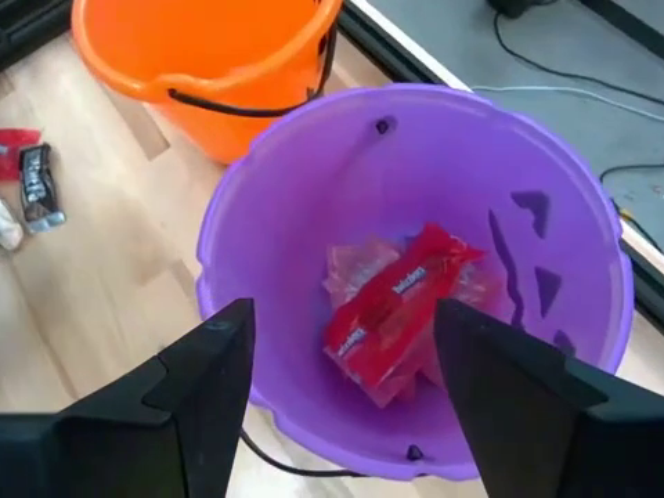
Please determine how far apart the red candy at pixel (406, 311) and the purple bucket at pixel (274, 237) are. Roughly is fine. Tell me briefly. Roughly 10 centimetres.
Compare the depth of the spot at (361, 433) and the purple bucket at pixel (274, 237); which is closer to the camera? Tell me briefly. The spot at (361, 433) is closest.
Could you estimate how far the red candy at pixel (406, 311) is from the camera? Roughly is fine. Tell me briefly. The camera is 29 centimetres from the red candy at pixel (406, 311).
How far does the spot at (147, 107) lie from the point of view of this shot? Roughly is fine. Tell me briefly. About 41 centimetres from the camera.
Guess how far the spot at (578, 183) is from the lens. Roughly is fine. Tell me briefly. I'd estimate 20 centimetres.
Is the spot at (383, 314) nearer the camera than the spot at (506, 437) is? (yes/no) No.
Please report the distance between the lens and the spot at (56, 335). Roughly is fine. Tell me briefly. It's about 34 centimetres away.
